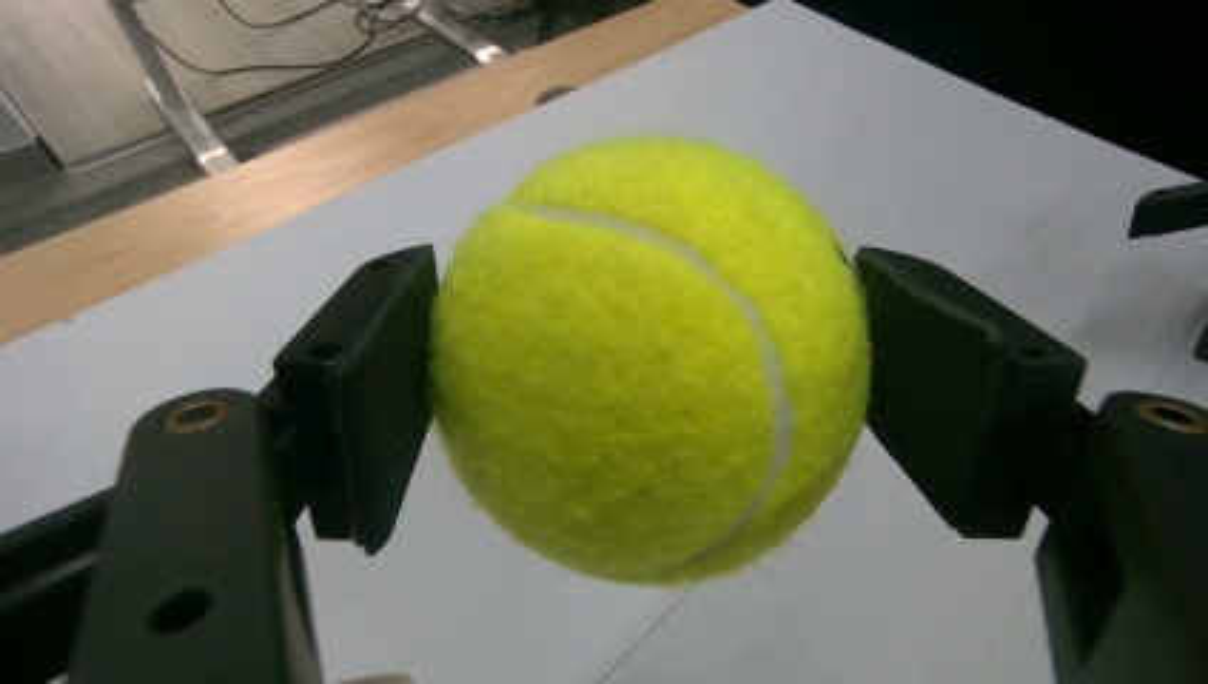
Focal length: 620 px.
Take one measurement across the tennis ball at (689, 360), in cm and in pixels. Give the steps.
Physical size: about 6.5 cm
Edge pixels: (434, 360), (867, 360)
Apparent size = 867 - 434 = 433 px
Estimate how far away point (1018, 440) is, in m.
0.078
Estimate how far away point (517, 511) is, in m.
0.091
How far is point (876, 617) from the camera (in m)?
0.232
